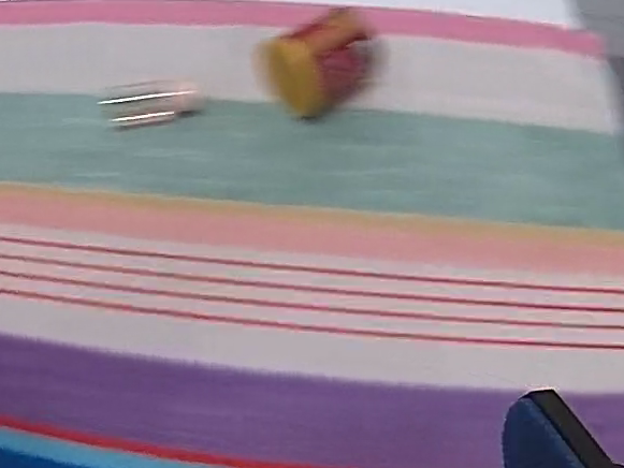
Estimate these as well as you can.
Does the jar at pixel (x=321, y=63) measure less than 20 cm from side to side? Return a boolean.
true
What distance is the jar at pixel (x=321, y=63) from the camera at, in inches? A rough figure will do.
The depth is 16 in.
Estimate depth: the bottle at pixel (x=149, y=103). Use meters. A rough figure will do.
Close to 0.45 m.
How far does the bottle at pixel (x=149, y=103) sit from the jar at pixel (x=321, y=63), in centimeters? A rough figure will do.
12 cm
